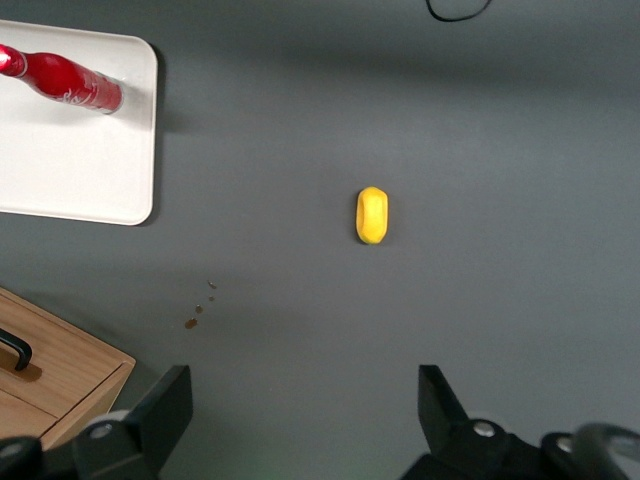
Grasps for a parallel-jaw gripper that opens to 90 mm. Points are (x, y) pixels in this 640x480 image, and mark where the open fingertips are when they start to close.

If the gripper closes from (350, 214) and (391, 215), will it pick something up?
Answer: Yes

